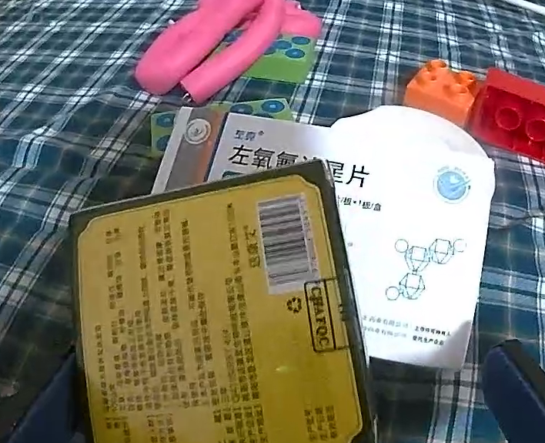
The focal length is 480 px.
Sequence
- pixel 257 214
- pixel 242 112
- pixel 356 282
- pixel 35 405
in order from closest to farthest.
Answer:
pixel 35 405 < pixel 257 214 < pixel 356 282 < pixel 242 112

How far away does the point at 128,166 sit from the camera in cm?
19.4

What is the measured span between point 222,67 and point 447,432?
18.0 cm

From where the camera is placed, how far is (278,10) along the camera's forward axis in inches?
8.54

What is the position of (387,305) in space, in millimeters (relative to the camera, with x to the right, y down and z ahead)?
(30, 22, 120)

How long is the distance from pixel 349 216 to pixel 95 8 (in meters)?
0.281

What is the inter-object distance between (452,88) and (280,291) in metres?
0.152

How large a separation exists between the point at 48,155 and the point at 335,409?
0.556ft

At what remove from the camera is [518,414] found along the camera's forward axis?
0.272ft

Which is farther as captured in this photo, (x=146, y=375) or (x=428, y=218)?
(x=428, y=218)

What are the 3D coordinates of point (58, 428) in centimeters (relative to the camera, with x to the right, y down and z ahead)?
(-4.5, 4.3, 8.5)

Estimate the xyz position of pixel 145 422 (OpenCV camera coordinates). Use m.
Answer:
(-0.027, 0.042, 0.092)

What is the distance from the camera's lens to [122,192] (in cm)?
18.3

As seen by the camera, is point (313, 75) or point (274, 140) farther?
point (313, 75)

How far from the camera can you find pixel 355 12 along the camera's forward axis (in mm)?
300

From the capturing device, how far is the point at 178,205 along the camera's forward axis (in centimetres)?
10.6

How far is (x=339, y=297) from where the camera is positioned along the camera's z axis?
9.4 centimetres

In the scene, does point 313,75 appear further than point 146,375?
Yes

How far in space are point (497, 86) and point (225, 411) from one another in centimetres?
18.0

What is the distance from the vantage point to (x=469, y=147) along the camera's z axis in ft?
0.574

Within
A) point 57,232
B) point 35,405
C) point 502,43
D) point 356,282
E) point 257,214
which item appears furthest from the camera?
point 502,43

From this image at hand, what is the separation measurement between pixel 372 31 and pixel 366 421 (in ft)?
0.842

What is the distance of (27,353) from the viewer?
0.447ft
